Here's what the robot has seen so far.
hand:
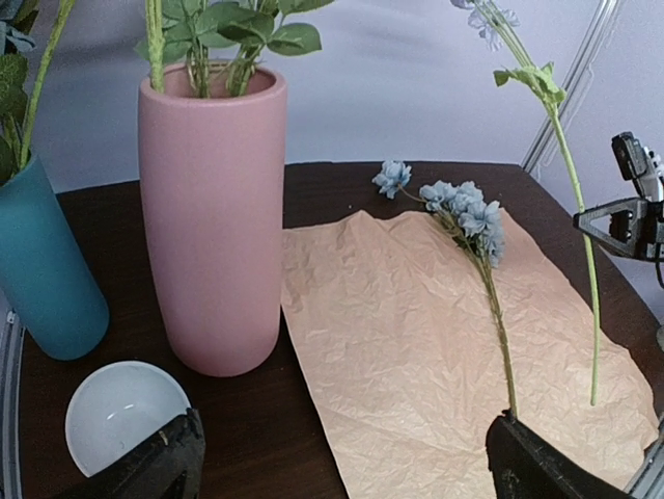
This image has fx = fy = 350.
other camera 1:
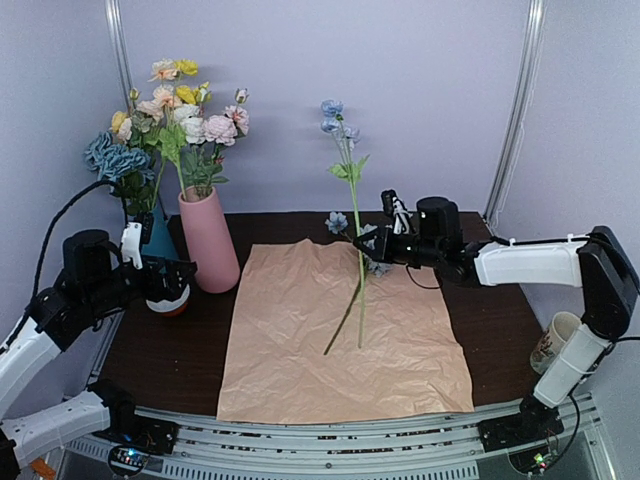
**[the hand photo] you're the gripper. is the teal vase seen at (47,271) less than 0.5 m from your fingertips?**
yes

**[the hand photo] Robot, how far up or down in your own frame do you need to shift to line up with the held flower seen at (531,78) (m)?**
0.136 m up

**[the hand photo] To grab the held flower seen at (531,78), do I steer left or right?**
right

